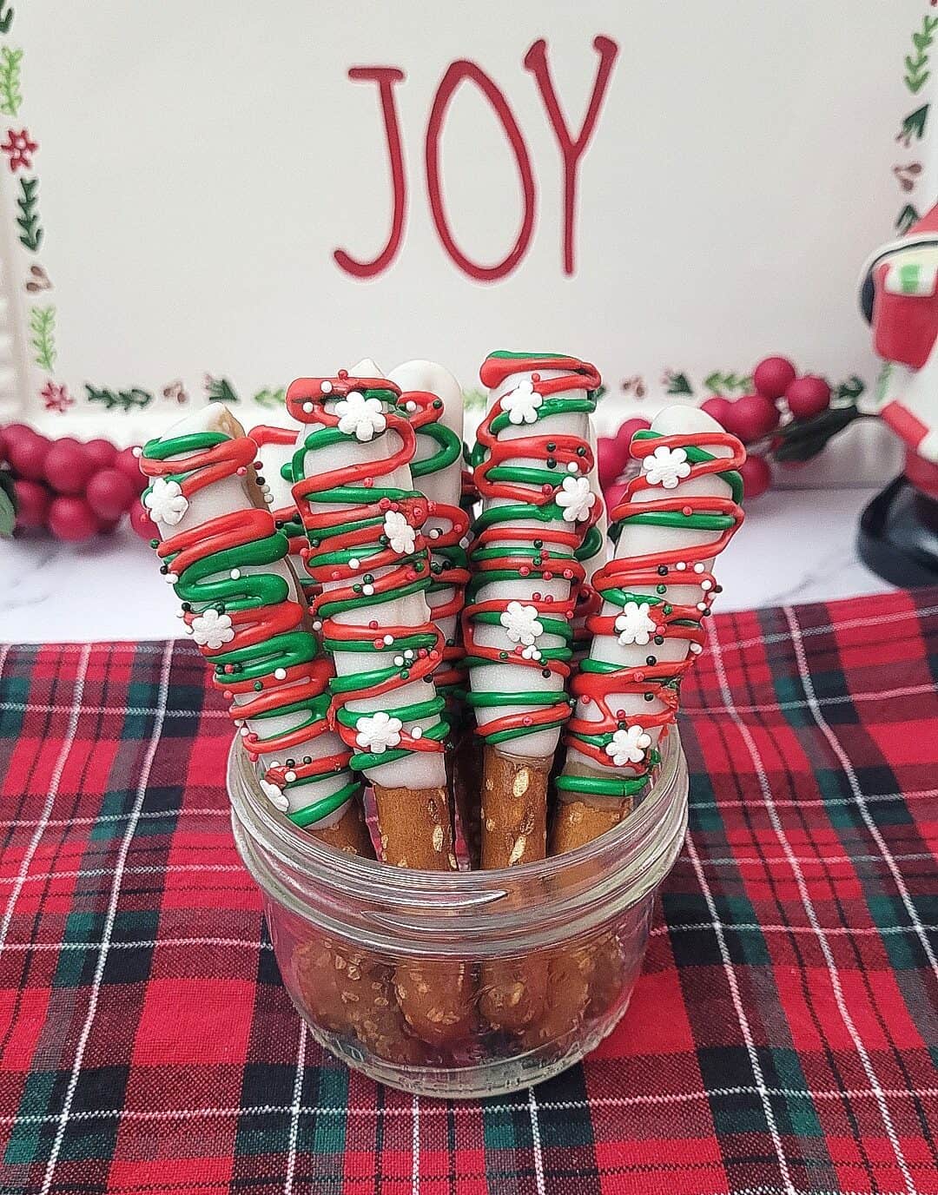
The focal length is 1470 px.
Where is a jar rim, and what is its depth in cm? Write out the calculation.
Position in the image: (435, 881)
Opposite edges: (252, 838), (657, 820)
Size in the image = √((657 − 252)² + (838 − 820)²) = 405 px
Physical size ≈ 6.7 cm
Distance from the camera = focal length × physical size ÷ size in the image = 1470 × 6.7 ÷ 405 = 24.3 cm
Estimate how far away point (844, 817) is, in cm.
31.9
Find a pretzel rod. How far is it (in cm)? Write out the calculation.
Position in the image: (382, 635)
Opposite edges: (340, 377), (445, 1041)
Size in the image = √((445 − 340)² + (1041 − 377)²) = 672 px
Physical size ≈ 10.6 cm
Distance from the camera = focal length × physical size ÷ size in the image = 1470 × 10.6 ÷ 672 = 23.2 cm
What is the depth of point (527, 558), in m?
0.237
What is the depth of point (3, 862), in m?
0.304
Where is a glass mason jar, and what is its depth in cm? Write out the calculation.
Position in the image: (461, 941)
Opposite edges: (275, 949), (644, 938)
Size in the image = √((644 − 275)² + (949 − 938)²) = 369 px
Physical size ≈ 6.2 cm
Distance from the camera = focal length × physical size ÷ size in the image = 1470 × 6.2 ÷ 369 = 24.7 cm
